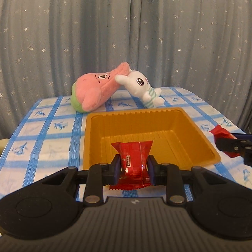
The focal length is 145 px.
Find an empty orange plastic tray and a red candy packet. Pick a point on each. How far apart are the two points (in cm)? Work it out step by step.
Empty orange plastic tray: at (179, 124), depth ≈ 40.1 cm
Red candy packet: at (134, 155), depth ≈ 14.0 cm
Gap across the image ≈ 13.2 cm
Depth gap = 40.1 − 14.0 = 26.1 cm
Distance = √(gap across the image² + depth gap²) = √(13.2² + 26.1²) = 29.2 cm
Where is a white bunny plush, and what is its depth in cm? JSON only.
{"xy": [140, 87], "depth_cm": 47.4}
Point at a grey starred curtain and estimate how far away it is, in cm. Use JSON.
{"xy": [139, 39], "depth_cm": 63.3}
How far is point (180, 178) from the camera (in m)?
0.080
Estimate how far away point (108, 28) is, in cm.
53.9
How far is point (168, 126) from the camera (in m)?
0.423
